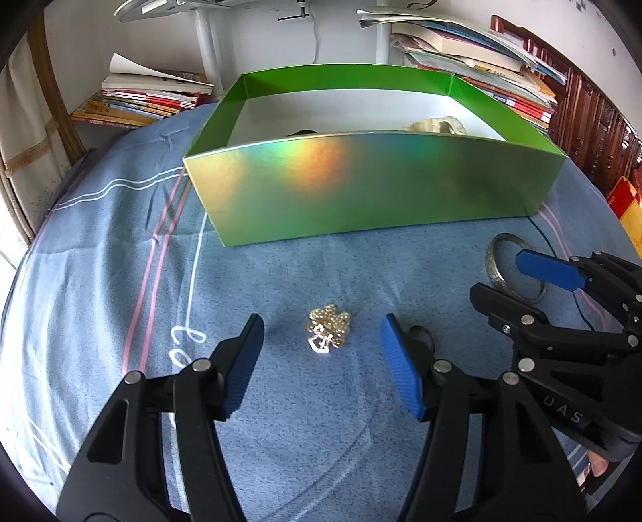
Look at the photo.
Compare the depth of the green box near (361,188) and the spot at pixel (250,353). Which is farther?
The green box near (361,188)
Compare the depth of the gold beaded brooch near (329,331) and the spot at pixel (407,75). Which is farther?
The spot at pixel (407,75)
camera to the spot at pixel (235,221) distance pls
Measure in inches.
5.6 in
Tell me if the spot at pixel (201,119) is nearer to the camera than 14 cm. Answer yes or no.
No
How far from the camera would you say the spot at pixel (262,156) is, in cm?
10.9 cm
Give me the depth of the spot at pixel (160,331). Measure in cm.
12.7 cm
